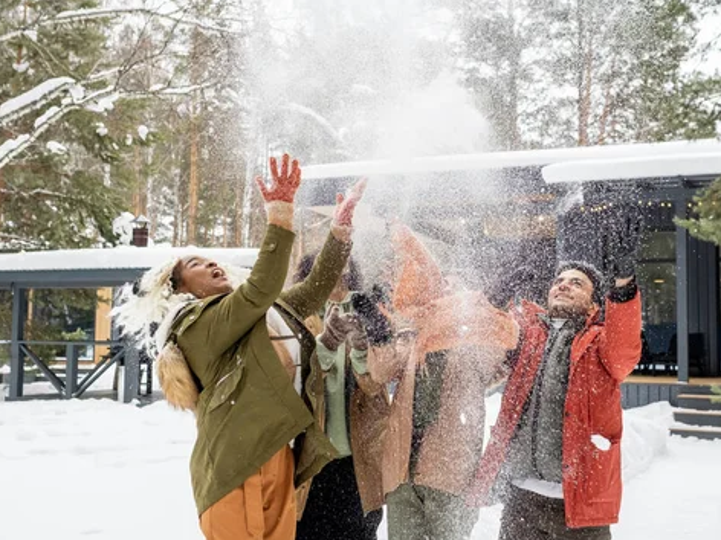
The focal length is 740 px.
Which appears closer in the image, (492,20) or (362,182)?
(362,182)

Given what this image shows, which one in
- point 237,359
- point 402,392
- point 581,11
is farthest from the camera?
point 581,11

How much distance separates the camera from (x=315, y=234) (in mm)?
11808

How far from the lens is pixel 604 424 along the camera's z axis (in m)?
2.68

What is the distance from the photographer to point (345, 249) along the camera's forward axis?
281 cm

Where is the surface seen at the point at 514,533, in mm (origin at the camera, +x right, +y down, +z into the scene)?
(568, 975, 2739)

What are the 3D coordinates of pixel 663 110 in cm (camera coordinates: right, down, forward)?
(274, -144, 666)

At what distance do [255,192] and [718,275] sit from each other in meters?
15.7

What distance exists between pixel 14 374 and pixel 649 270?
10.7 metres

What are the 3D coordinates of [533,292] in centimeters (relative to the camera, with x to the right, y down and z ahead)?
(264, 34, 1124)

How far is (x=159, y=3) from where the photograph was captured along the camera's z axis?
13.0 metres

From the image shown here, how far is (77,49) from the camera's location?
590 inches

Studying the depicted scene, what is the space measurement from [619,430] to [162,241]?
2824cm

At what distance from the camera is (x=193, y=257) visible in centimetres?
269

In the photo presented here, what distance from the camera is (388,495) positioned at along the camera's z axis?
113 inches

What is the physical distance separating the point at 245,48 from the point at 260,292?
1711 centimetres

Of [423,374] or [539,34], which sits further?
[539,34]

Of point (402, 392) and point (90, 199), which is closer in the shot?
point (402, 392)

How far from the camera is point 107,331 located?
22.4 m

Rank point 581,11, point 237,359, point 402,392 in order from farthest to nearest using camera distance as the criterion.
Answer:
point 581,11
point 402,392
point 237,359

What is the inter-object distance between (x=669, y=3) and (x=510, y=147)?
11488 millimetres

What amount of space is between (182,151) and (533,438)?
22.8 meters

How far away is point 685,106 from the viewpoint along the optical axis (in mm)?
5716
